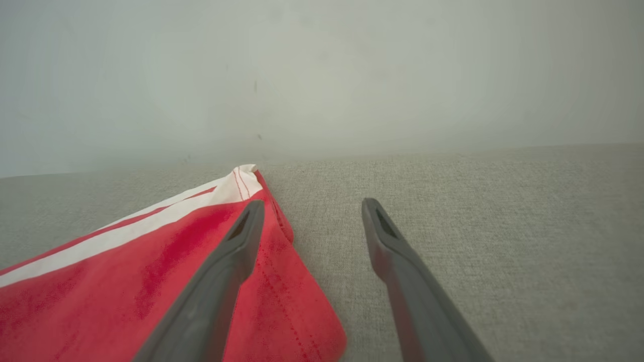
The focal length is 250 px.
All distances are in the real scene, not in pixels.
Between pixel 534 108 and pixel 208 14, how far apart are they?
1.403 ft

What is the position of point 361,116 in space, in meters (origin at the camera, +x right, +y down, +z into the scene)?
(0.061, -0.121, 0.359)

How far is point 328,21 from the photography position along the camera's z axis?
278mm

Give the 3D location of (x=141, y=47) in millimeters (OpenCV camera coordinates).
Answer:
(-251, -215, 336)

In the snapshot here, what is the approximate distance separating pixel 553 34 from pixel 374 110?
207 mm

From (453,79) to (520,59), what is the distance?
0.072 m

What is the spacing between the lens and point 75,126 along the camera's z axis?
1.555 ft

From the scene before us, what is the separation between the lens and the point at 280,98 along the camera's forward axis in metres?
0.360

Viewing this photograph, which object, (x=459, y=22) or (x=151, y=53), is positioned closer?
(x=459, y=22)

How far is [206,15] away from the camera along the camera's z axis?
11.55 inches

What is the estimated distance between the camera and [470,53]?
27.5cm

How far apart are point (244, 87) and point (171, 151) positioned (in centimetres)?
23.2

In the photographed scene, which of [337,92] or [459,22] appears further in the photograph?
[337,92]

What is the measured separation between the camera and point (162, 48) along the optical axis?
1.093 ft

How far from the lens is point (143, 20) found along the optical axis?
0.309 metres

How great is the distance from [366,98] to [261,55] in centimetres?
14.8

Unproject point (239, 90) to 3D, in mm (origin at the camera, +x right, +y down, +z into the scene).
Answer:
(-119, -161, 360)

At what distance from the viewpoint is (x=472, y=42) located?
0.267 meters

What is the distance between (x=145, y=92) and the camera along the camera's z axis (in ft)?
1.282

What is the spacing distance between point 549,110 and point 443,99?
0.449ft
